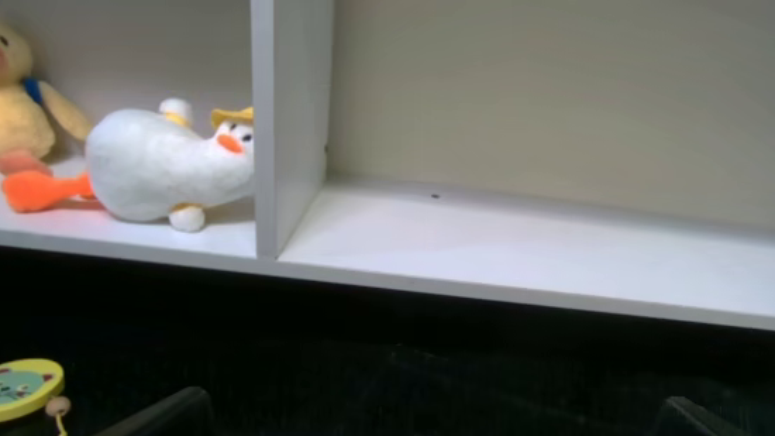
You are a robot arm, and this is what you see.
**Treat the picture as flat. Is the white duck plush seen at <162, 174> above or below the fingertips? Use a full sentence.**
The white duck plush seen at <162, 174> appears above the fingertips in the picture.

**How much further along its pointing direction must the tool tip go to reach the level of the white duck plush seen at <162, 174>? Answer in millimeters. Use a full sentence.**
The along-axis distance from the fingertips to the white duck plush seen at <162, 174> works out to 209 mm.

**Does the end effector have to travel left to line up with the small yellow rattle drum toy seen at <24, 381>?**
Yes

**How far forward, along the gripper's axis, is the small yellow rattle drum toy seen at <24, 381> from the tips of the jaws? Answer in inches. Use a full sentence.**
The fingertips would draw level with the small yellow rattle drum toy seen at <24, 381> after a forward move of 5.4 in.

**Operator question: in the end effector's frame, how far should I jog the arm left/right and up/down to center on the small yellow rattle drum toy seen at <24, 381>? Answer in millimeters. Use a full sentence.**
The gripper should go 257 mm to the left and 128 mm down.

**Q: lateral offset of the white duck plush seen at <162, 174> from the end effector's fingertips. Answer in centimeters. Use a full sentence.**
Compared with the fingertips, the white duck plush seen at <162, 174> sits off to the side by 17.9 cm to the left.

